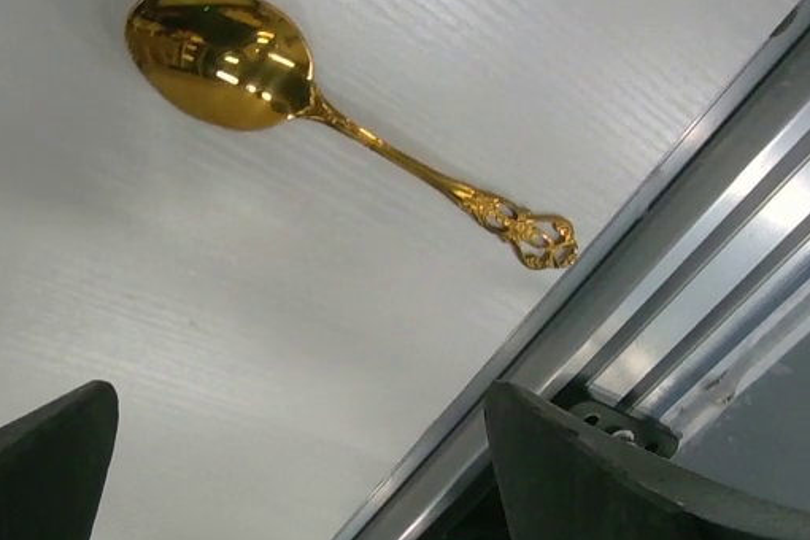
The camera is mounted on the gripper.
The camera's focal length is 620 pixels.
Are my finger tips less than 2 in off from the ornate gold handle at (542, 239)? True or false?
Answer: false
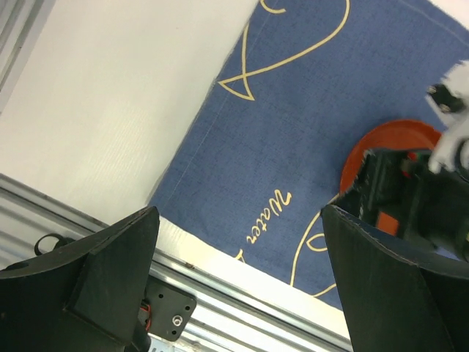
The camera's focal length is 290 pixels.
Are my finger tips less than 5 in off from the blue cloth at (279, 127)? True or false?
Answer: false
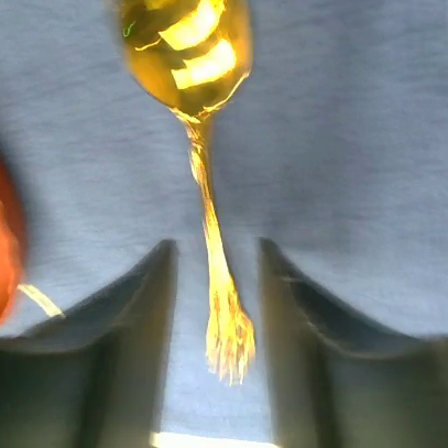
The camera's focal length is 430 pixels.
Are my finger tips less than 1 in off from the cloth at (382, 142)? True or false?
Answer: false
